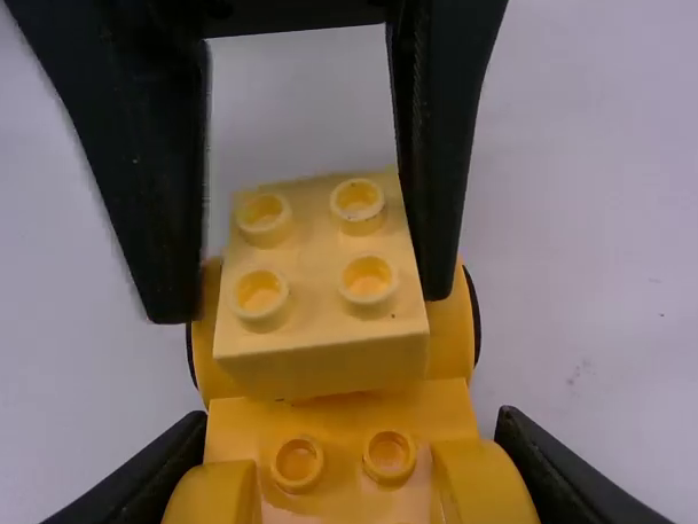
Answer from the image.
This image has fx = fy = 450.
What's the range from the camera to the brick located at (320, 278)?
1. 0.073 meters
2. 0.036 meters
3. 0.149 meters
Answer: 1
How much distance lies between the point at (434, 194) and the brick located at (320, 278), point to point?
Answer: 0.023 meters.
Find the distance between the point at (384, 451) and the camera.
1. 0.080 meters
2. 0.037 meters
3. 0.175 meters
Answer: 1
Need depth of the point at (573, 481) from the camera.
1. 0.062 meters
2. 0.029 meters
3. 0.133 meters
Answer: 1
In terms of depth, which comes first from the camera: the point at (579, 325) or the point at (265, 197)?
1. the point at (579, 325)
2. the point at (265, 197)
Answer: 2
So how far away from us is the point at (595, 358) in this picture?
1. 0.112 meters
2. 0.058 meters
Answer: 1
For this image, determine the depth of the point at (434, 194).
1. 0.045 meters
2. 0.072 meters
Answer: 2
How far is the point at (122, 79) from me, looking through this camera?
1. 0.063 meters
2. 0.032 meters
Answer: 1
